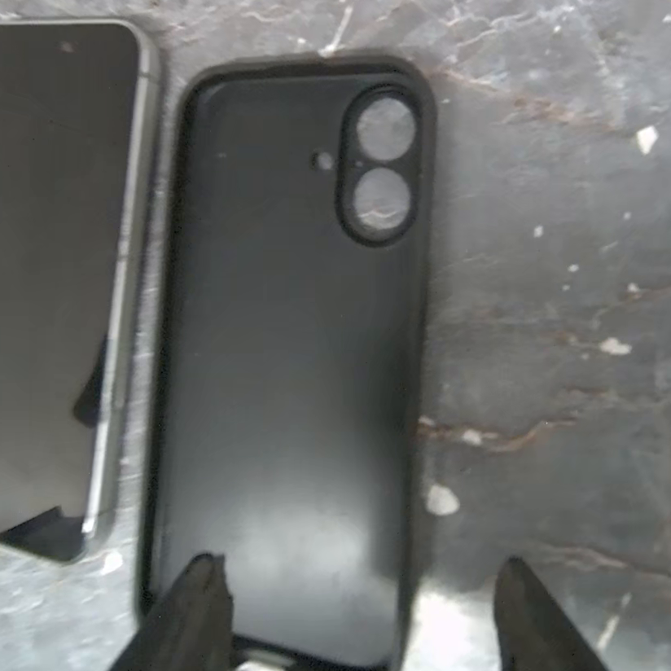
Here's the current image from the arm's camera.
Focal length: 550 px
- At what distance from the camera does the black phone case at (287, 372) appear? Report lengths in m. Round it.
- 0.15 metres
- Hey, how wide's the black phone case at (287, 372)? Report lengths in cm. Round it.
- 7 centimetres
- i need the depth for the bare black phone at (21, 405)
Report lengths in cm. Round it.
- 17 centimetres
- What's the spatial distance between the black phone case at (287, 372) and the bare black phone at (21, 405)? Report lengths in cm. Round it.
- 9 centimetres
